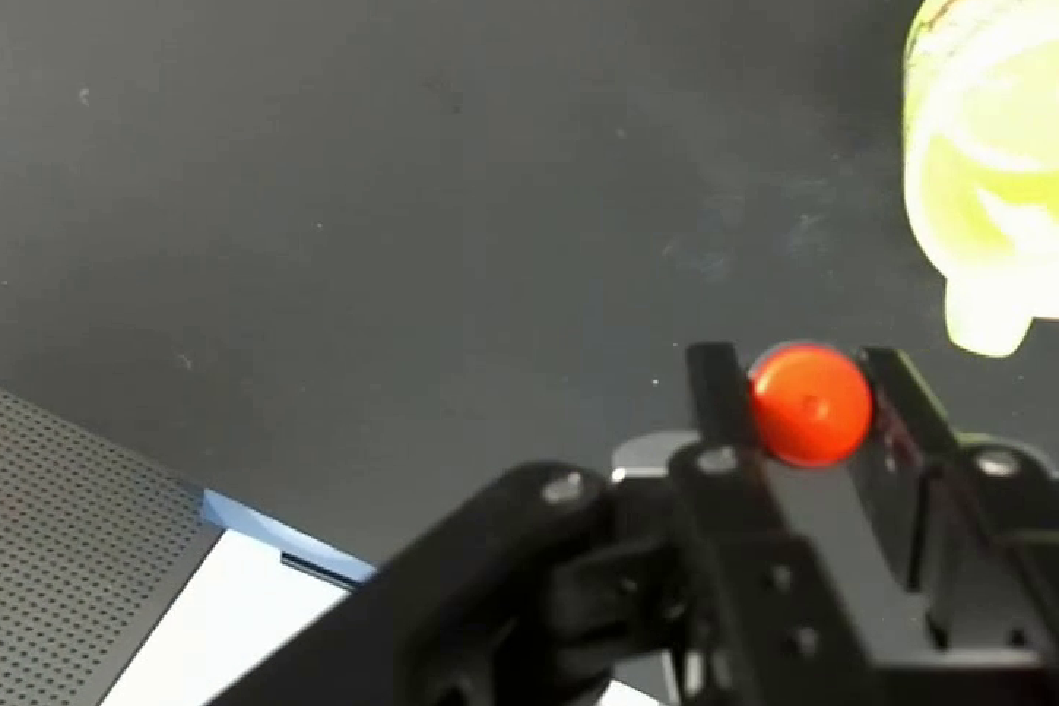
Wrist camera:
Operator: Find the depth of the marker. Answer in cm.
Robot: 15.3 centimeters
Operator: Ignore everything else; how wide is the marker (cm)?
Robot: 1.8 centimeters
